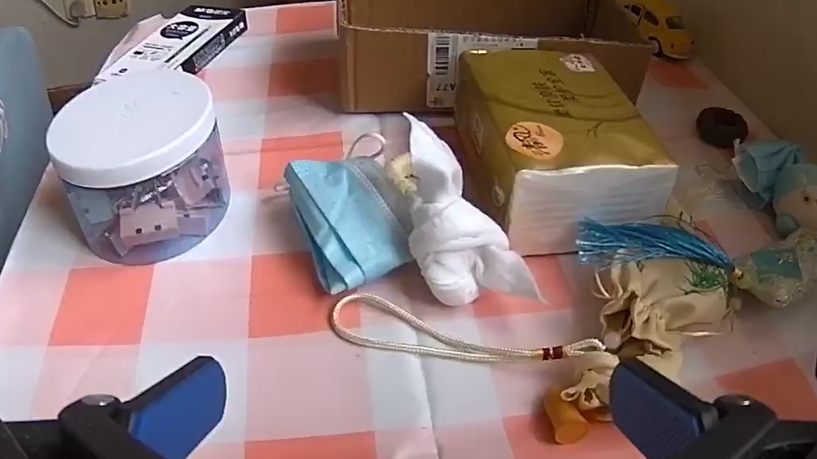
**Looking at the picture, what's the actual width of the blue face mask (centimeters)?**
5.4 cm

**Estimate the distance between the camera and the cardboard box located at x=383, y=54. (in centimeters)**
37.8 cm

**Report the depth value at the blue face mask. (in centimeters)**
29.6 cm

